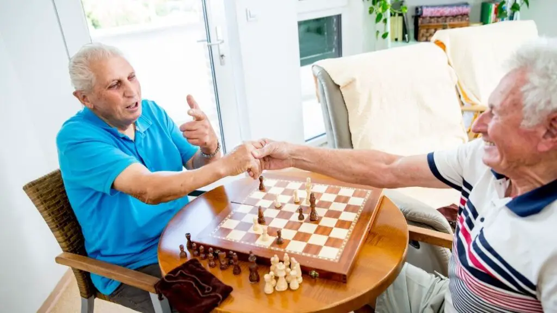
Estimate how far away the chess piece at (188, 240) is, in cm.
129.5
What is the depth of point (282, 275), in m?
1.083
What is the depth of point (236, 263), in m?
1.164
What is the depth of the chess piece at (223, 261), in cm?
118.8
